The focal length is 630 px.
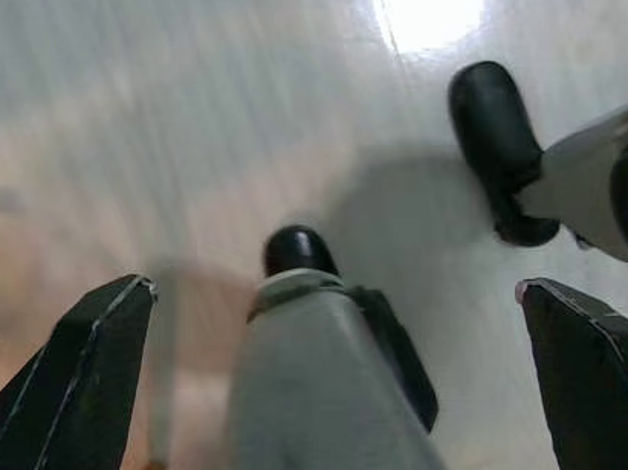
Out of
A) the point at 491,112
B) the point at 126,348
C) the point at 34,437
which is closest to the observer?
the point at 34,437

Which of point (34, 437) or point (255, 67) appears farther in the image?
point (255, 67)

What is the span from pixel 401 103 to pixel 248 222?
194 millimetres

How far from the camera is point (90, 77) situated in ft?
1.978

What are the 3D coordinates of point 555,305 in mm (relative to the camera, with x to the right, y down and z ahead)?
(39, 12, 102)

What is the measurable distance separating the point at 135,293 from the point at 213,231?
53.8 centimetres

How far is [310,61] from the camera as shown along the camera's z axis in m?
0.603

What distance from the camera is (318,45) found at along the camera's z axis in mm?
600

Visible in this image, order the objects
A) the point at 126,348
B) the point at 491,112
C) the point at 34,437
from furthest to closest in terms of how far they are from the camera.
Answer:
the point at 491,112 → the point at 126,348 → the point at 34,437

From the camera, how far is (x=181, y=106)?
0.609m

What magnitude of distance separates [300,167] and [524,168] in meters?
0.214

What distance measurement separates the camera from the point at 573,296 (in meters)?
0.100

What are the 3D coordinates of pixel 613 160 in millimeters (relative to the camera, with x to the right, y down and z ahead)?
(180, -45, 377)

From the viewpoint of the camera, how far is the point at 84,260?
63.8 cm

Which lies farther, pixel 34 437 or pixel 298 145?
pixel 298 145

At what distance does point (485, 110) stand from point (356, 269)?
203mm

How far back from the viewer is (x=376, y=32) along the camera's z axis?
0.599 metres

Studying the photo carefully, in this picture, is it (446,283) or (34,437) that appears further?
(446,283)

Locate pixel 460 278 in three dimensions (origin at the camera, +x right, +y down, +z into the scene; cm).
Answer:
(15.0, 4.5, 64.7)

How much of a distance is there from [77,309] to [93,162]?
0.565 metres

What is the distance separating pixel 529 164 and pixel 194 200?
326 mm

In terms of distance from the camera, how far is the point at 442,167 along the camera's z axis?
62.7 cm

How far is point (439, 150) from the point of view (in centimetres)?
62.2
